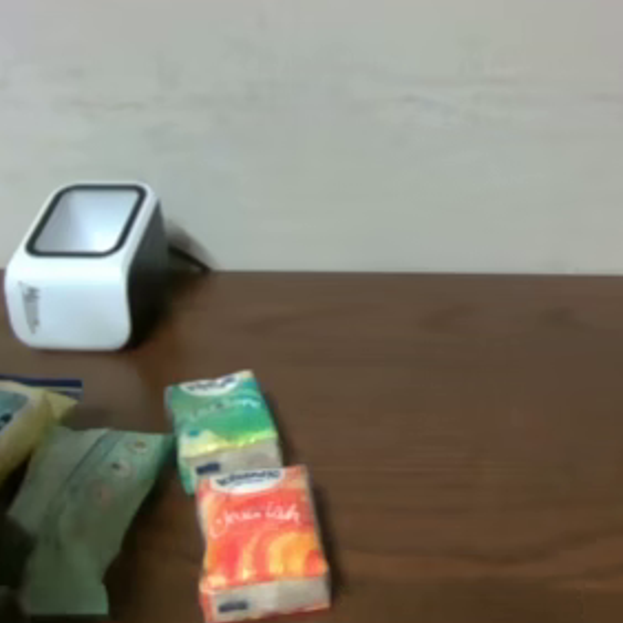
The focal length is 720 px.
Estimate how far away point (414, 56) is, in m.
0.526
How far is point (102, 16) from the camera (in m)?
0.528
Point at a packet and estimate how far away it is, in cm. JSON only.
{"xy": [264, 579], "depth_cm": 28.7}
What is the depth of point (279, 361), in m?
0.488
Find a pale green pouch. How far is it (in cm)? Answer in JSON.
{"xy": [91, 471], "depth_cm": 33.3}
